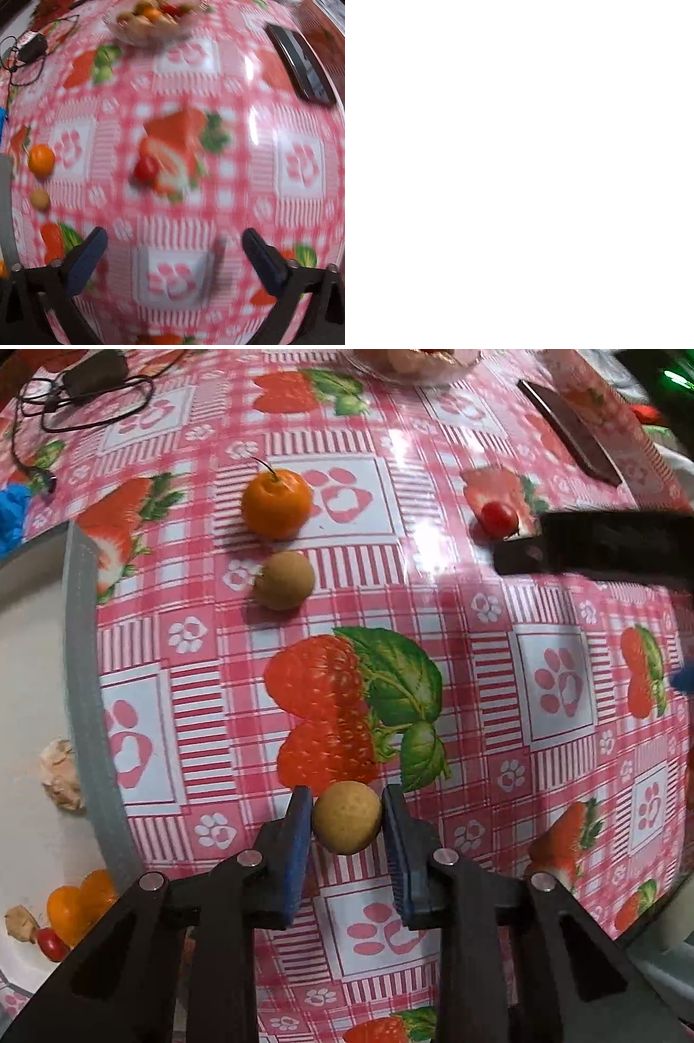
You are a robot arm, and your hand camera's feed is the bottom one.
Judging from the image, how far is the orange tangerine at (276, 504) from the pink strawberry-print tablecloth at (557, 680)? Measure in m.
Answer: Around 0.181 m, point to point.
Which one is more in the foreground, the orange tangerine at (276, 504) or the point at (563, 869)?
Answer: It looks like the orange tangerine at (276, 504) is nearer.
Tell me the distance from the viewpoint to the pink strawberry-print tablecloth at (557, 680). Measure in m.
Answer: Estimated at 0.171 m.
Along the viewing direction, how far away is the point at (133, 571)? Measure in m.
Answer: Approximately 0.139 m.
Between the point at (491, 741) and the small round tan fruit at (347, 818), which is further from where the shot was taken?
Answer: That's the point at (491, 741).
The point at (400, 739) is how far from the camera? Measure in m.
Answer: Looks like 0.153 m.
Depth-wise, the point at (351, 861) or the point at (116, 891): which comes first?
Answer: The point at (116, 891) is closer to the camera.
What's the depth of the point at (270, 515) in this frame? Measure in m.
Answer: Approximately 0.130 m.
